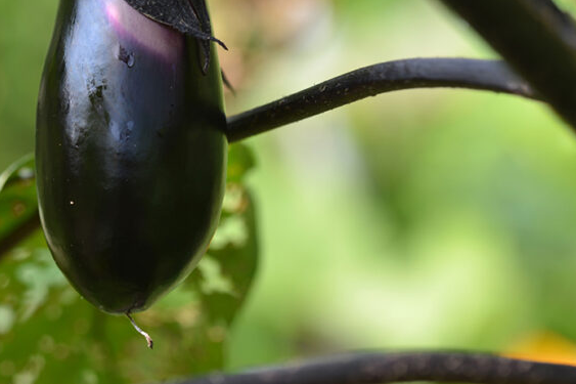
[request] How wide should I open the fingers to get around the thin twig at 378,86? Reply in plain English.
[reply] It's about 6 millimetres across.
